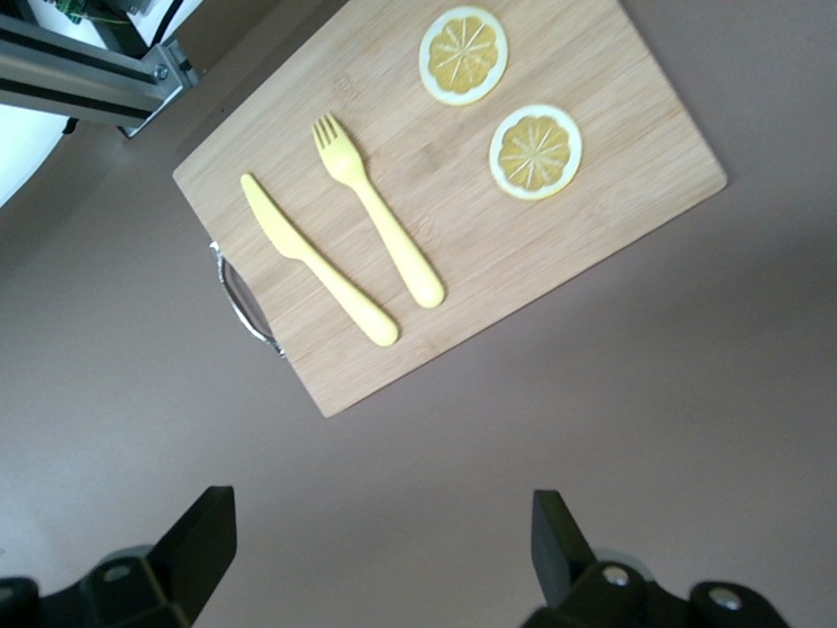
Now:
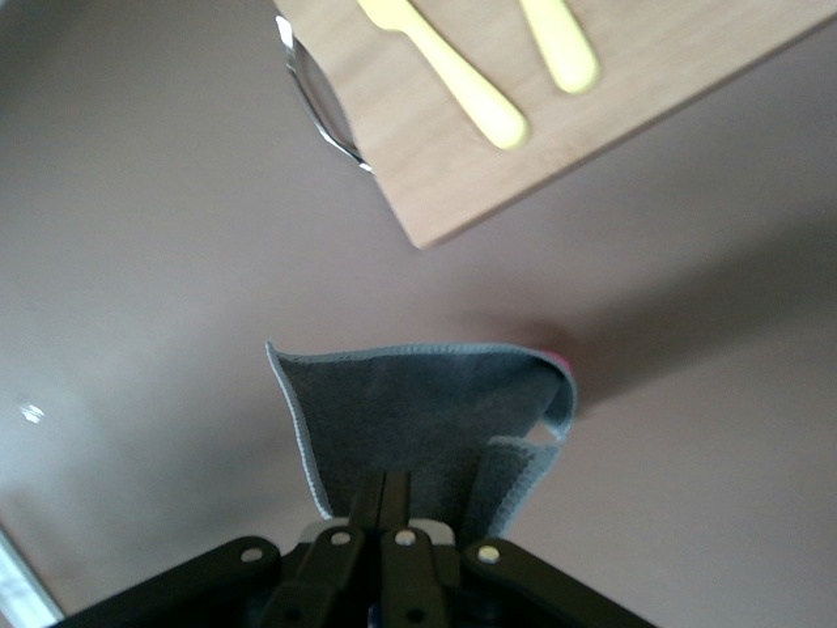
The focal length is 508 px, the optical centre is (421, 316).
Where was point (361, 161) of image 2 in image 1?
[279, 350]
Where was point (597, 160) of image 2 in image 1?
[457, 351]
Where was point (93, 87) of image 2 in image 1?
[66, 283]
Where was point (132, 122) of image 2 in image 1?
[97, 311]
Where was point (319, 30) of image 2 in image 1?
[242, 255]
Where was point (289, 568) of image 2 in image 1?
on the gripper
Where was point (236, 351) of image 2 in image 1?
[184, 498]
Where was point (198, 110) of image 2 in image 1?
[150, 305]
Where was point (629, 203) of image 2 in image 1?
[485, 384]
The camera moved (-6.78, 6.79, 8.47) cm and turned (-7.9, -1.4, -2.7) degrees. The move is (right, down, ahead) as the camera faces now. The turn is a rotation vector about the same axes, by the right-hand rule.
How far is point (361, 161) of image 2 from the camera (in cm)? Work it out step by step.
In image 1: (279, 350)
Lens distortion: small
With the camera's turn undone = (279, 350) rotated by (7.9, 1.4, 2.7) degrees = (292, 273)
Parallax in y = 273 − 161 = 112 px
Pixels from centre = 273 − 316 = -43 px
Depth = (focal length × move down − pixels from centre × move ahead) ÷ parallax = (508 × 6.79 − (-43) × 8.47) ÷ 112 = (3449.32 − (-364.21)) ÷ 112 = 3813.53 ÷ 112 = 34.0 cm
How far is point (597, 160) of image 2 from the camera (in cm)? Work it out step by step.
In image 1: (457, 351)
Lens distortion: small
With the camera's turn undone = (457, 351) rotated by (7.9, 1.4, 2.7) degrees = (469, 283)
Parallax in x = 469 − 597 = -128 px
Pixels from centre = 469 − 421 = 48 px
Depth = (focal length × move right − pixels from centre × move ahead) ÷ parallax = (508 × (-6.78) − 48 × 8.47) ÷ (-128) = (-3444.24 − 406.56) ÷ (-128) = -3850.8 ÷ (-128) = 30.1 cm
